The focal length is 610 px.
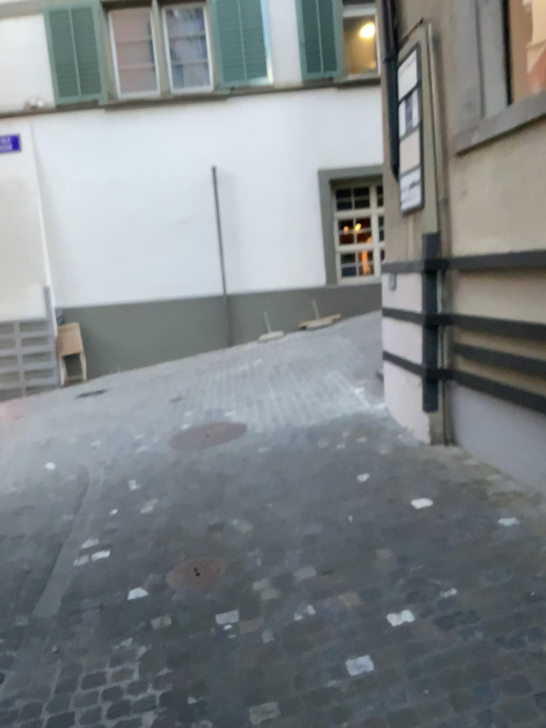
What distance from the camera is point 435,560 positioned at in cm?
263

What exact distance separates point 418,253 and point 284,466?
1.70 metres

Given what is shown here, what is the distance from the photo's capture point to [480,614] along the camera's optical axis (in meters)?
2.23

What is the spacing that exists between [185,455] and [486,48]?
3296 millimetres

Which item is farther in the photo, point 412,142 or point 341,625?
point 412,142

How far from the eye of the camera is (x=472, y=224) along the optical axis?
142 inches

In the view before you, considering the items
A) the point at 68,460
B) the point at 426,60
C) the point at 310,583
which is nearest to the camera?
the point at 310,583

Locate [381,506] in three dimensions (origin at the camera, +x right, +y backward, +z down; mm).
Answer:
(574, -3209, 789)

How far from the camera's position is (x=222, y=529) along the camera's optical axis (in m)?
3.27

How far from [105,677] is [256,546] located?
98 centimetres

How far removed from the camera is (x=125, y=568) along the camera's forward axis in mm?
3000

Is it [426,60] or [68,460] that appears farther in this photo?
[68,460]

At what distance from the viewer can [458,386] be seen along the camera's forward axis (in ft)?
13.0

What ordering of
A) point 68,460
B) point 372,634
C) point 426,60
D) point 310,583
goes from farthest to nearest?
point 68,460
point 426,60
point 310,583
point 372,634

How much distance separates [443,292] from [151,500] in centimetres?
234

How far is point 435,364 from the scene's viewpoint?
421 cm

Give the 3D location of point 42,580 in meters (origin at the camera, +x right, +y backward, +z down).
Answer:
(-1.12, -2.98, 1.09)

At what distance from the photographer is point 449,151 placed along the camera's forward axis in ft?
12.2

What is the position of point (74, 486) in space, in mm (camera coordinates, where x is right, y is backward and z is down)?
(-1363, -4207, 898)

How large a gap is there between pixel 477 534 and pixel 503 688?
96 cm

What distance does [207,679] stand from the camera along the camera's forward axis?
6.98 feet

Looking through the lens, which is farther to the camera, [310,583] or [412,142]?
[412,142]

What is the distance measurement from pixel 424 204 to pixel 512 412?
1511mm
